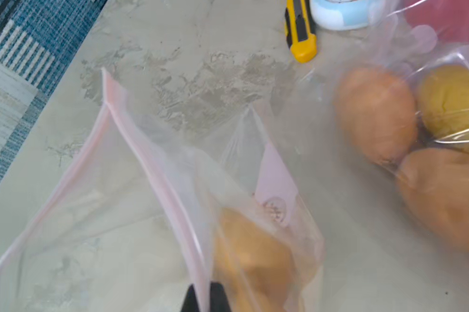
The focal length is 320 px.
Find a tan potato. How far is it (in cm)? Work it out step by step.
Pixel: (376, 100)
Edges: (369, 67), (384, 163)
Size in pixels = sqrt((384 - 369)**2 + (163 - 67)**2) = 97 px
True size ~ 8.6 cm
Depth = focal length * true size / size in pixels = 320 * 8.6 / 97 = 28.4 cm
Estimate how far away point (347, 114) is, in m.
0.30
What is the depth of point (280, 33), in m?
0.43
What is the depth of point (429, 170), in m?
0.24
